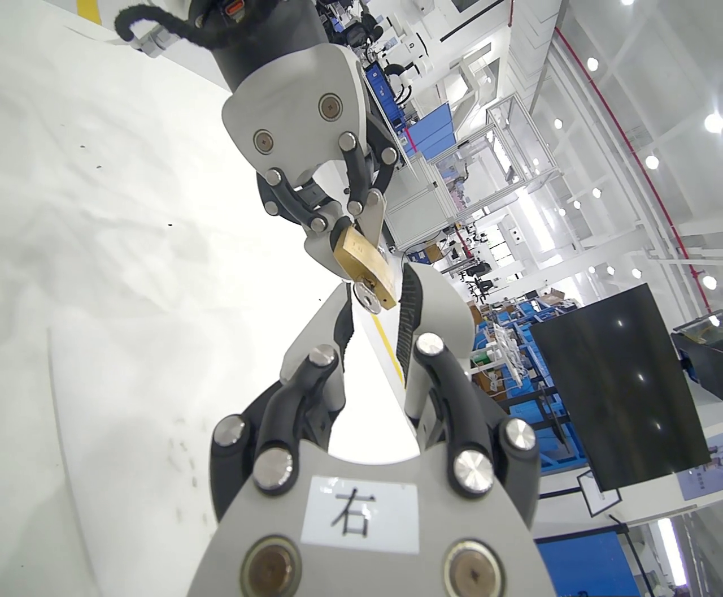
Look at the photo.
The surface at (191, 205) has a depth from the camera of 12.0 inches.
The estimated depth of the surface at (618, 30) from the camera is 131.2 inches.
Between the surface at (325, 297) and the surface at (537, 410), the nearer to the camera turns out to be the surface at (325, 297).
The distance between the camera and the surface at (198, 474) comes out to 8.1 inches.
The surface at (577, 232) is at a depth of 223.8 inches.
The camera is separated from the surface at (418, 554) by 2.0 inches.
